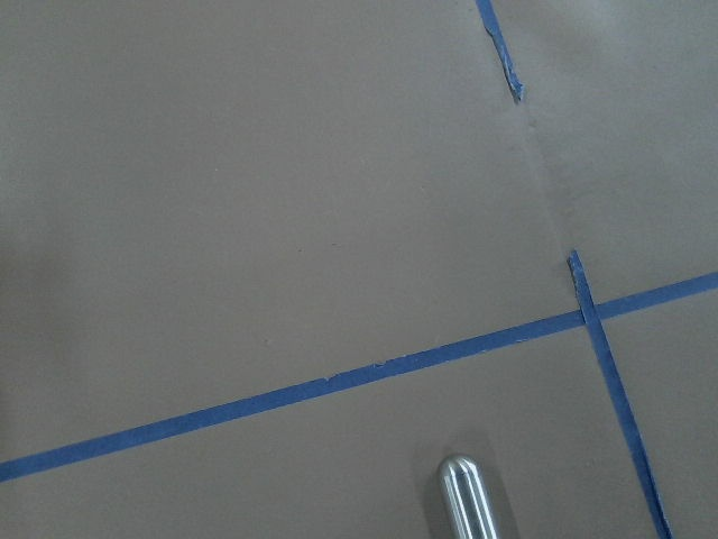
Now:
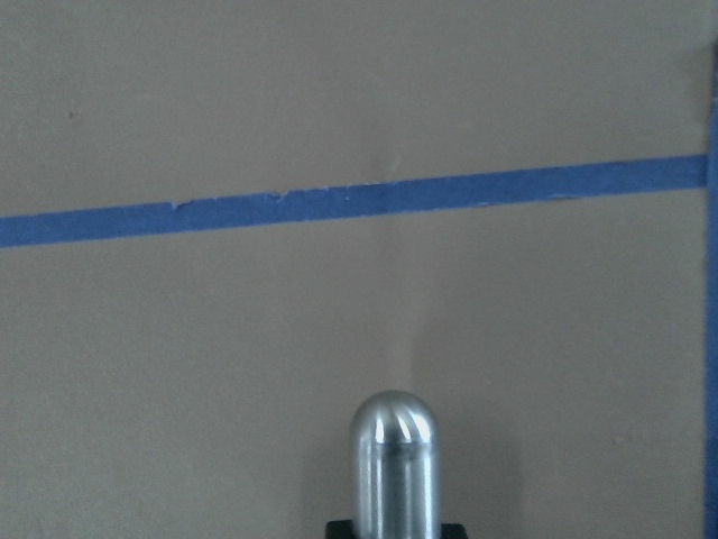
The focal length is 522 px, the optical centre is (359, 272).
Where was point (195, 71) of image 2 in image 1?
[329, 309]
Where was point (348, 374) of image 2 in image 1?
[435, 456]
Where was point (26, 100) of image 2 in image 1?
[240, 337]
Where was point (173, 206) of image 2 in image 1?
[326, 379]
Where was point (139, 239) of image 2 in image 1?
[309, 401]
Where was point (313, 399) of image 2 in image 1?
[418, 475]
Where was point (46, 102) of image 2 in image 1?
[252, 336]
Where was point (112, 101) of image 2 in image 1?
[288, 330]
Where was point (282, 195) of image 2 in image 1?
[383, 363]
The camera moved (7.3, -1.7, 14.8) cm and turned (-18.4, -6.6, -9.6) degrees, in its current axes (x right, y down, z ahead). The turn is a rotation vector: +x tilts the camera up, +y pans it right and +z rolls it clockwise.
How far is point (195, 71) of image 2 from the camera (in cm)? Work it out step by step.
Match in image 1: (329, 309)
Lens distortion: small
With the camera's turn undone = (329, 309) rotated by (18.4, 6.6, 9.6) degrees = (398, 139)
Parallax in x = 398 - 195 = 203 px
Pixels from centre = 398 - 359 = 39 px
Depth = (focal length * move right - pixels from centre * move ahead) / parallax = (522 * 7.3 - 39 * 14.8) / 203 = (3810.6 - 577.2) / 203 = 3233.4 / 203 = 15.9 cm
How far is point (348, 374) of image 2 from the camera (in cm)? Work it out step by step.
Match in image 1: (435, 456)
Lens distortion: small
With the camera's turn undone = (435, 456) rotated by (18.4, 6.6, 9.6) degrees = (474, 298)
Parallax in x = 474 - 348 = 126 px
Pixels from centre = 474 - 359 = 115 px
Depth = (focal length * move right - pixels from centre * move ahead) / parallax = (522 * 7.3 - 115 * 14.8) / 126 = (3810.6 - 1702) / 126 = 2108.6 / 126 = 16.7 cm
